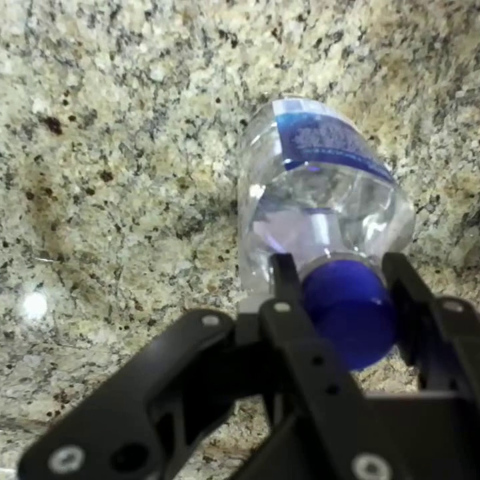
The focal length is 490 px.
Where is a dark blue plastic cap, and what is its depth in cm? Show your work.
Pixel: (351, 313)
Endpoints: (323, 264), (380, 359)
Size in pixels = sqrt((380 - 323)**2 + (359 - 264)**2) = 111 px
Physical size ~ 3.3 cm
Depth = focal length * physical size / size in pixels = 490 * 3.3 / 111 = 14.6 cm
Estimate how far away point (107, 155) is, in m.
0.298
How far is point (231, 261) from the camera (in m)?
0.333
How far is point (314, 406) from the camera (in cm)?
8.3
